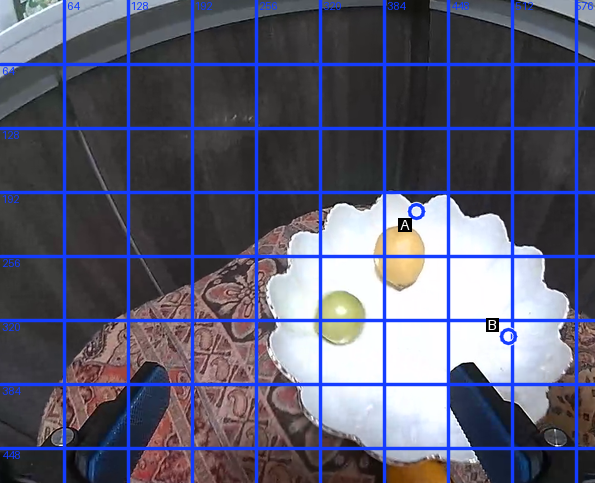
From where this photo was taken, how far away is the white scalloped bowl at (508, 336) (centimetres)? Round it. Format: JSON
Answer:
{"estimate_cm": 29}
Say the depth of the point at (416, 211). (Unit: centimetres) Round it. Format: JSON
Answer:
{"estimate_cm": 37}
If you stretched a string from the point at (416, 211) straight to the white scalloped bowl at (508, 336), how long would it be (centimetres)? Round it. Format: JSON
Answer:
{"estimate_cm": 17}
